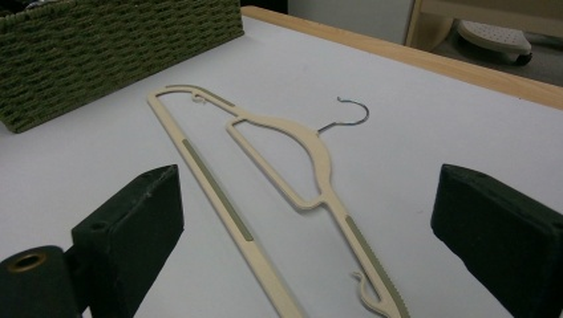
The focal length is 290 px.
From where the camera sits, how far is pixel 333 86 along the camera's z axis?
0.379 meters

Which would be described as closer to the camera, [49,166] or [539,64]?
[49,166]

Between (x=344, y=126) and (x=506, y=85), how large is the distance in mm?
252

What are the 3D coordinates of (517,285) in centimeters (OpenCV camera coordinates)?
(5.7, 3.1, 6.9)

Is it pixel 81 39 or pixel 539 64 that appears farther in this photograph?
pixel 539 64

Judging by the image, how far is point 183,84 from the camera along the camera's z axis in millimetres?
412

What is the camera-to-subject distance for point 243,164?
28.8 centimetres

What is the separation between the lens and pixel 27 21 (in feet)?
1.031

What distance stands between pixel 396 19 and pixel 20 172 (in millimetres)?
1515

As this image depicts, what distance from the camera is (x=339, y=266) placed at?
208mm

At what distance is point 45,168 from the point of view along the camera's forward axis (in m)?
0.304

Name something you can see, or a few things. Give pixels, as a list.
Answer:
- beige hanger [292,172]

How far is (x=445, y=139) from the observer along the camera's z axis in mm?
292

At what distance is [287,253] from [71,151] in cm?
27.5

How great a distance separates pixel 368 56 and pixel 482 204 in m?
0.400

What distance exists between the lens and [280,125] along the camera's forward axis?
0.321 m

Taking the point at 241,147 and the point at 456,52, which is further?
the point at 456,52

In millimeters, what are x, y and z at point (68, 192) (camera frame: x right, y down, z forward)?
(-206, 33, 278)
